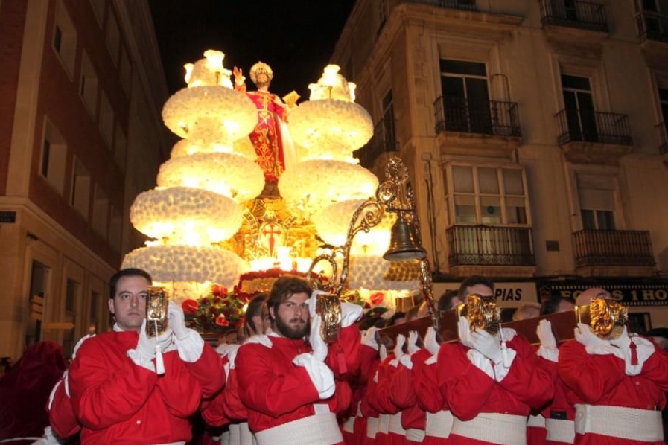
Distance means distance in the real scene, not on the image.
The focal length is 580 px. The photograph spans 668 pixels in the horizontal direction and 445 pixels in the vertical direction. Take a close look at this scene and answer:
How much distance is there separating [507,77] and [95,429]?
1530 cm

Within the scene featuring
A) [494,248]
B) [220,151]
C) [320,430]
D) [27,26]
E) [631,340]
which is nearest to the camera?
[320,430]

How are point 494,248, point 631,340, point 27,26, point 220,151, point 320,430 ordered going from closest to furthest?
point 320,430, point 631,340, point 220,151, point 27,26, point 494,248

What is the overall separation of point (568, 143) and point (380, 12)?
23.1ft

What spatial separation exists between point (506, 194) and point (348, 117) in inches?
348

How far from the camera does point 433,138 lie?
15.2 m

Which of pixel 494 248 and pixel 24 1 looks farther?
pixel 494 248

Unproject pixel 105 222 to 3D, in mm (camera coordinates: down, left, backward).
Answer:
(-11, 7052, -17935)

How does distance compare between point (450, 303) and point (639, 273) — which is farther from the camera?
point (639, 273)

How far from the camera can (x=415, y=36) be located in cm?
1575

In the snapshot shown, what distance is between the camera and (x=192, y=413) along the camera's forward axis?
2966 mm

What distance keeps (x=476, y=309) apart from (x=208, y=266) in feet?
10.9

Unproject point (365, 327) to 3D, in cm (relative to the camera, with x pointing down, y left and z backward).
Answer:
(113, -34, -630)

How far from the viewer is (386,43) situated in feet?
55.8

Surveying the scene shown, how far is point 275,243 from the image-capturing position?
24.7 feet

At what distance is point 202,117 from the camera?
277 inches

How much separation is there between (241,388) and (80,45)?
46.2 ft

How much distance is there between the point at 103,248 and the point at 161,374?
52.3 feet

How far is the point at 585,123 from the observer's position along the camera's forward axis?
53.8ft

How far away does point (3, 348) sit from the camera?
1031 centimetres

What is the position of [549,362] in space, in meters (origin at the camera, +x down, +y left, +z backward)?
(1.00, -1.54, -4.16)

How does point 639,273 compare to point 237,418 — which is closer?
point 237,418

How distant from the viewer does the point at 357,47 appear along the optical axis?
20.2 meters
